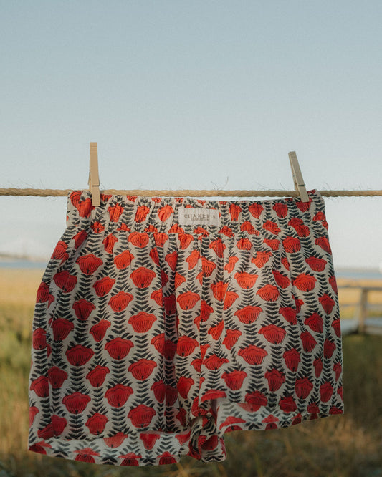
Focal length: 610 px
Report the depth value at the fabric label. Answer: 81.1 centimeters.
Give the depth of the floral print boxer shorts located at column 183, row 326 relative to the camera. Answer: 76.3 centimeters.
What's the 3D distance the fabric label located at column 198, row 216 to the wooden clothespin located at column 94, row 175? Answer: 14.8 centimeters.
